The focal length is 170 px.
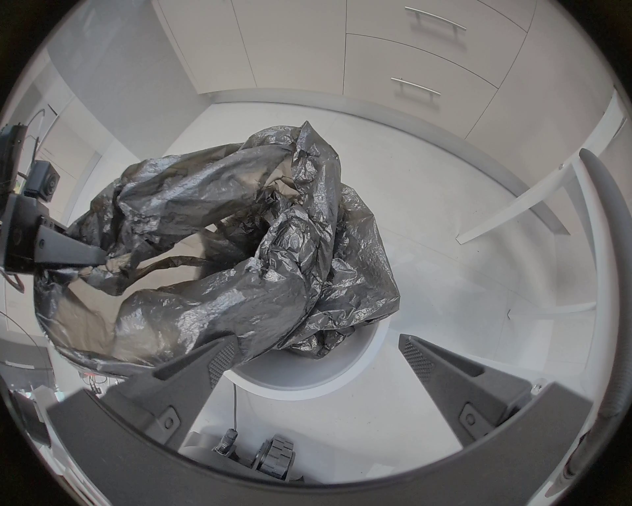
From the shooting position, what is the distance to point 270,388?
0.479 feet

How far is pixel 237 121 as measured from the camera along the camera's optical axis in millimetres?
610

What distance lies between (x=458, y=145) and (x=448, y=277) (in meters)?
0.495

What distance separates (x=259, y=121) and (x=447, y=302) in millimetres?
935

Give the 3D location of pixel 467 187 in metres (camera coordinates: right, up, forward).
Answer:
(0.555, 0.235, 0.470)

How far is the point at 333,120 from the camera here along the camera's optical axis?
570 mm

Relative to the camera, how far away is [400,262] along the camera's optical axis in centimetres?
41.8

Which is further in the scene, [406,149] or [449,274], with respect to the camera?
[406,149]

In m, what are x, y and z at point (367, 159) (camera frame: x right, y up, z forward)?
(0.170, 0.303, 0.505)

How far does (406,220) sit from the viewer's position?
0.446 meters

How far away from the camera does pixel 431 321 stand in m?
0.372

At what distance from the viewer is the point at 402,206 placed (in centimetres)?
45.7

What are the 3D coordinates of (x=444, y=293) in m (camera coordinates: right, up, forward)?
(0.348, -0.110, 0.388)

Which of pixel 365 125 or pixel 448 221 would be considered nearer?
pixel 448 221

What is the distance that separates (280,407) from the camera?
33.2 cm

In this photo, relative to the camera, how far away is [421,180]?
0.480 meters

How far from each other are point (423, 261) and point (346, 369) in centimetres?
38.2

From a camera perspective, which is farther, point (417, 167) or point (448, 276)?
point (417, 167)

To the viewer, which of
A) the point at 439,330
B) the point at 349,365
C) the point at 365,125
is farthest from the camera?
the point at 365,125

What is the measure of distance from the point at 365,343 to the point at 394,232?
354 millimetres

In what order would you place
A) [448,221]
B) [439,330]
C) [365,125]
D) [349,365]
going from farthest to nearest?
[365,125] > [448,221] > [439,330] > [349,365]

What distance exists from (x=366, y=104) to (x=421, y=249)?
1.772 feet

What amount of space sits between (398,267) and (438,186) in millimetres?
330
